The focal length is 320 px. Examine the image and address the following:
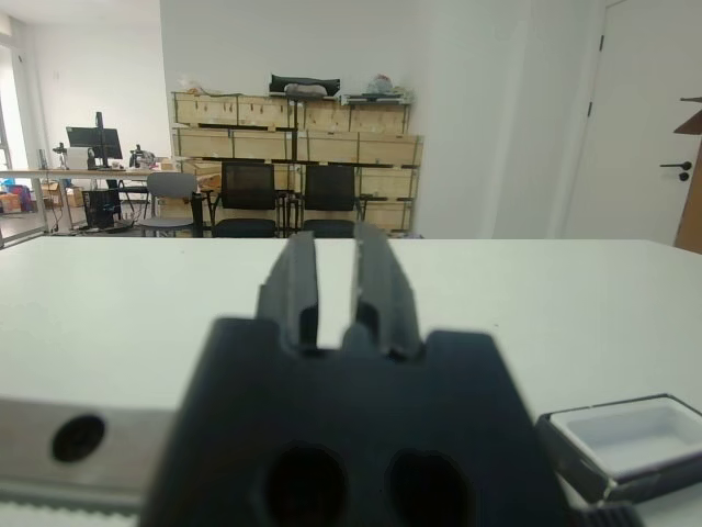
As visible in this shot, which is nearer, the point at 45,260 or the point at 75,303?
the point at 75,303

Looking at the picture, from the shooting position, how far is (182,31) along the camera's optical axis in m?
2.581

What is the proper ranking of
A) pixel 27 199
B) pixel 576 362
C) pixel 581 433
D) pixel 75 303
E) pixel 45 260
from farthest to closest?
1. pixel 27 199
2. pixel 45 260
3. pixel 75 303
4. pixel 576 362
5. pixel 581 433

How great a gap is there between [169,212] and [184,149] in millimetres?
510

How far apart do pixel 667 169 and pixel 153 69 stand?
4.289m

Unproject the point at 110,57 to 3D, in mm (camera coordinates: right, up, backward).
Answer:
(-2243, 2100, -3227)

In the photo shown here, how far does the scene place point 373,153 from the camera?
2734 millimetres

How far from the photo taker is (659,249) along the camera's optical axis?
69.7cm

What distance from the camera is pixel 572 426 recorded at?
0.183m

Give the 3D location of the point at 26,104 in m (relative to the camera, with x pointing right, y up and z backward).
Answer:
(-3.211, 1.688, -3.306)

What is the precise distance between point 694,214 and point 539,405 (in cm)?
203.3

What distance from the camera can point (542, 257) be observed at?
0.596 metres

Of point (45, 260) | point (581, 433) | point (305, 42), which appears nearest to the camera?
point (581, 433)

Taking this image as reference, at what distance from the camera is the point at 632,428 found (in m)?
0.193

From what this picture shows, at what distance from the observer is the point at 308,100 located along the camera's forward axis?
2.644 meters

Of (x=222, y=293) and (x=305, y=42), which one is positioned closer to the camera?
(x=222, y=293)

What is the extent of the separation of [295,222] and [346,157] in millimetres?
692

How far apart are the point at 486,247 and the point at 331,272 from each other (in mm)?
359

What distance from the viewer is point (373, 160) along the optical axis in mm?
2753

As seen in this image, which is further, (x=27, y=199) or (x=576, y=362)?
(x=27, y=199)

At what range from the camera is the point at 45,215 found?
3206 millimetres

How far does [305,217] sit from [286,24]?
1581 mm

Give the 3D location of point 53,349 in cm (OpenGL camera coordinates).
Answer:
(-23.4, -7.1, -26.8)
